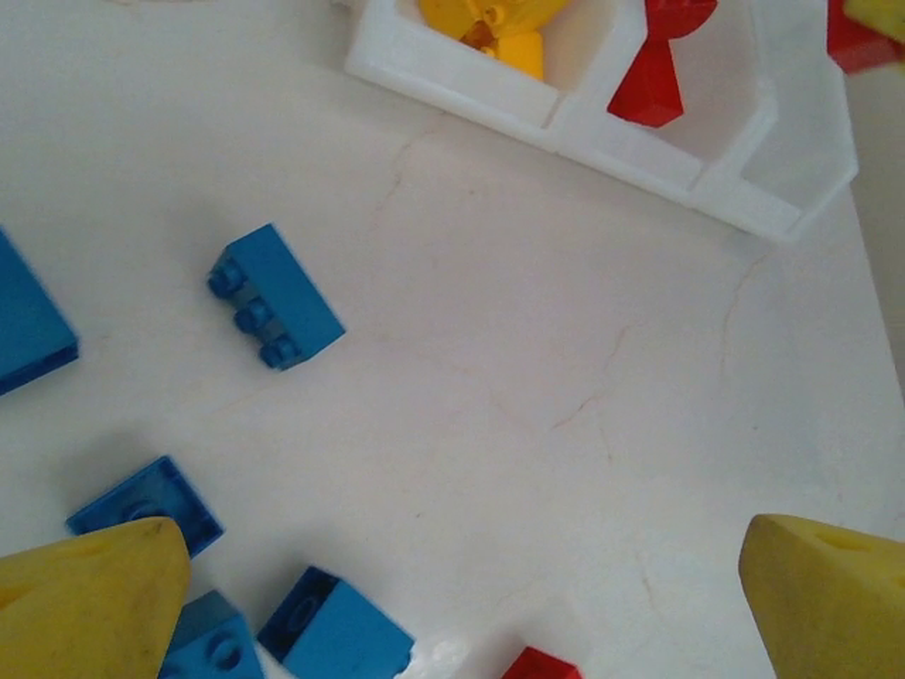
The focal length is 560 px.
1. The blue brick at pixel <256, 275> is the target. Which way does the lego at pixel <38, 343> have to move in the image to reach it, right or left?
Right
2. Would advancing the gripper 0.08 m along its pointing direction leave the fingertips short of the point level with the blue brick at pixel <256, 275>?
Yes
